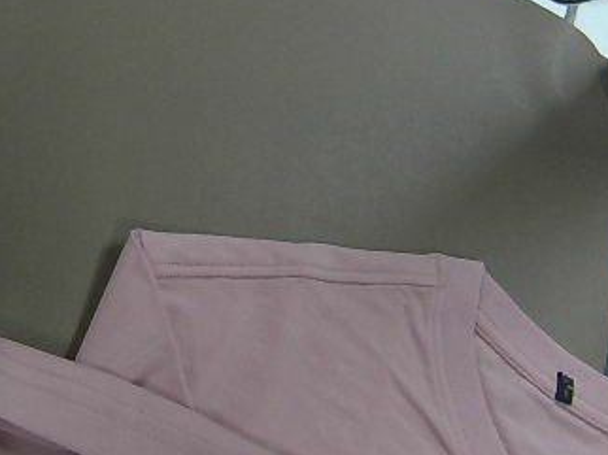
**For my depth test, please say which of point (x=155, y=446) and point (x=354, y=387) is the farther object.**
My answer is point (x=354, y=387).

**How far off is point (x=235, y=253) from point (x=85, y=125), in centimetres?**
Approximately 7.1 centimeters.

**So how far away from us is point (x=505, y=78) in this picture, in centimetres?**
Maybe 42.5 centimeters.

